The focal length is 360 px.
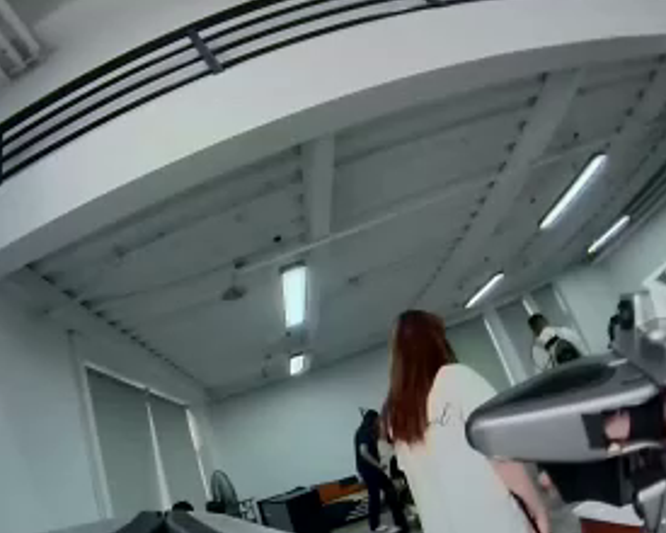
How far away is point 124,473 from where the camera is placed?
2363mm

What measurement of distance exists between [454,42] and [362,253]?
2051 millimetres

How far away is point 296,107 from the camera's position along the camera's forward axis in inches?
62.45

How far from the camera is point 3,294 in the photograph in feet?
4.885

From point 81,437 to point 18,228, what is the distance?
4.655ft

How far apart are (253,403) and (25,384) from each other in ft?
12.722

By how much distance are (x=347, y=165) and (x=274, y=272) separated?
1.135 metres

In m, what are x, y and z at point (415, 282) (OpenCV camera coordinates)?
(1.040, 0.186, 4.949)

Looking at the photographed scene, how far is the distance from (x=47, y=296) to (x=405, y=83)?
232.5 centimetres

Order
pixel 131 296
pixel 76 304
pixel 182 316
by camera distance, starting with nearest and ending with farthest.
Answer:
1. pixel 76 304
2. pixel 131 296
3. pixel 182 316

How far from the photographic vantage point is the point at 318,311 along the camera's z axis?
14.032ft

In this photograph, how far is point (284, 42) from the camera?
6.776 ft

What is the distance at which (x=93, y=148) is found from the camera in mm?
1486

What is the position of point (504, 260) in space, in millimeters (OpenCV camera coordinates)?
(2494, -131, 5648)

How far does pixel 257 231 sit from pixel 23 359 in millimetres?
1776

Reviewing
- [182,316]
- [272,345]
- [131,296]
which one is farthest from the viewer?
[272,345]

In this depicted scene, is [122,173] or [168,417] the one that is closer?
[122,173]

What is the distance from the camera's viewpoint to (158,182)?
149.9cm

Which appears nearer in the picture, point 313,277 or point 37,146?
point 37,146

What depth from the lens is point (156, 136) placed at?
1511mm

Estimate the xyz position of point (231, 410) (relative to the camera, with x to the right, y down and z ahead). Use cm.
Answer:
(-135.5, 206.9, 487.1)

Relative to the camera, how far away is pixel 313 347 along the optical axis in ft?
17.399

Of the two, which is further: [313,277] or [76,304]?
[313,277]
